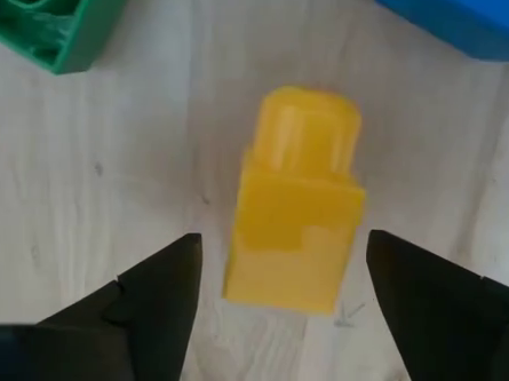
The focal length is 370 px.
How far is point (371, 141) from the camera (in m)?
0.12
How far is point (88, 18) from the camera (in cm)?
9.1
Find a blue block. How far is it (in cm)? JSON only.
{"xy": [486, 9], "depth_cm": 7.7}
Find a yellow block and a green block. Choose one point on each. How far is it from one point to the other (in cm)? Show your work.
Yellow block: pixel (295, 204), depth ≈ 8.9 cm
Green block: pixel (34, 9), depth ≈ 8.7 cm
Offset in the image plane ≈ 7.7 cm
Depth offset = 8.9 - 8.7 = 0.2 cm
Straight-line distance = √(offset in the image plane² + depth offset²) = √(7.7² + 0.2²) = 7.7 cm
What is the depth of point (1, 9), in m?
0.10
